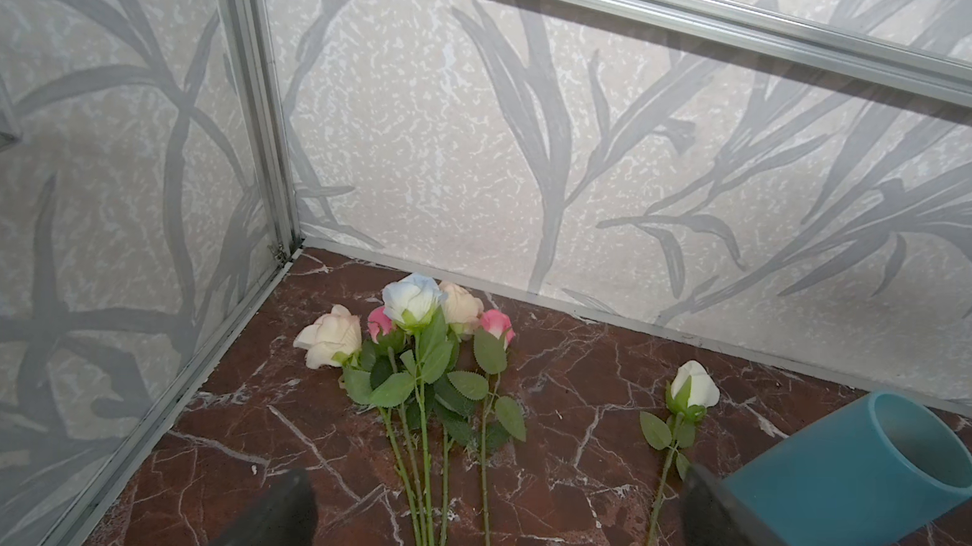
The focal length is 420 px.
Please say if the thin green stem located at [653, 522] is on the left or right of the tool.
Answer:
Right
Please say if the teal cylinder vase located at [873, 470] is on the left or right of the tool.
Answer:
Right
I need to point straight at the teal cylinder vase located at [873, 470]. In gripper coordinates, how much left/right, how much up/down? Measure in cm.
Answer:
Right: 27.2 centimetres / down: 17.5 centimetres
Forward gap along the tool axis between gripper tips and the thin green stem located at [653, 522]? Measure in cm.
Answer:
20.6 centimetres
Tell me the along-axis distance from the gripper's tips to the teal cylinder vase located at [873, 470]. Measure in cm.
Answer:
13.6 centimetres
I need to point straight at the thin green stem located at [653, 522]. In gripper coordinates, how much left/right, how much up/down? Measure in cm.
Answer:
Right: 16.6 centimetres / down: 33.9 centimetres
